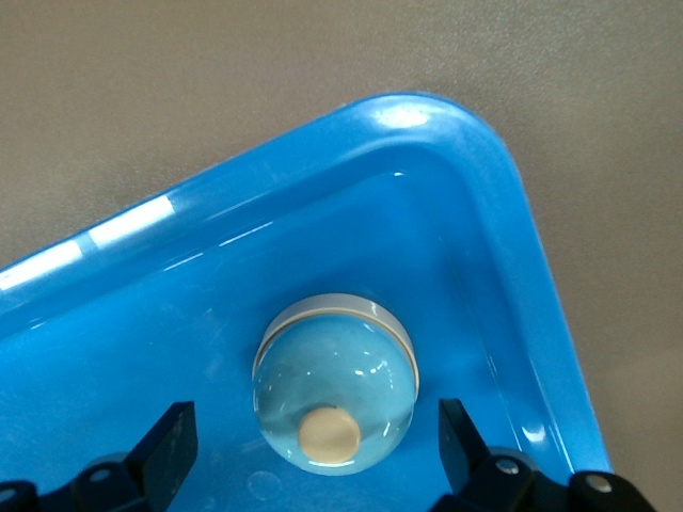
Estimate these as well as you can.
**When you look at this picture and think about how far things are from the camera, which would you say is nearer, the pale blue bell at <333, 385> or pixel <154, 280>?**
the pale blue bell at <333, 385>

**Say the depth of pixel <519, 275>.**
about 126 millimetres

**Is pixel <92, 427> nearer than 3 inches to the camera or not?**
no

